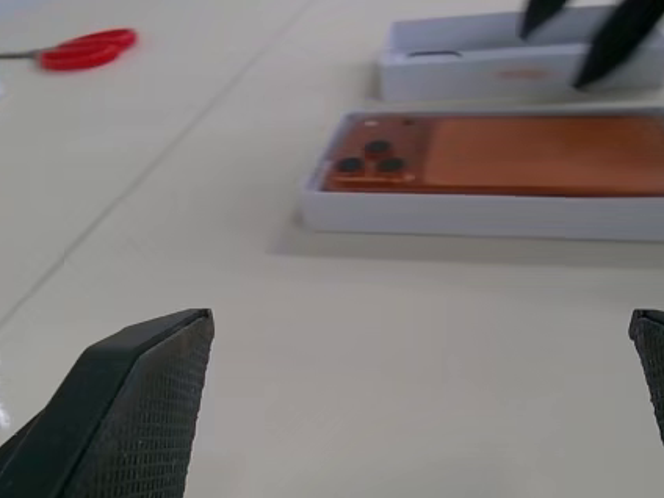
**Question:** Along the viewing direction, how far away is the spot at pixel (x=415, y=132) in centimeters? Reply in plain English.
**Answer:** The estimated depth of the spot at pixel (x=415, y=132) from the camera is 31.9 centimeters.

**Question:** distance the spot at pixel (x=516, y=232) and the spot at pixel (x=342, y=229)
In centimeters, please. Reply in plain English.
**Answer:** Measured in 3D, the distance from the spot at pixel (x=516, y=232) to the spot at pixel (x=342, y=229) is 8.0 centimeters.

**Question:** depth of the spot at pixel (x=296, y=241)
In centimeters, please. Reply in plain English.
**Answer:** The spot at pixel (x=296, y=241) has a depth from the camera of 29.4 centimeters.

**Question:** Pick the farther one: the spot at pixel (x=652, y=5) or the spot at pixel (x=11, y=442). Reply in plain English.
**Answer:** Of the spot at pixel (x=652, y=5) and the spot at pixel (x=11, y=442), the one with the larger depth is the spot at pixel (x=652, y=5).

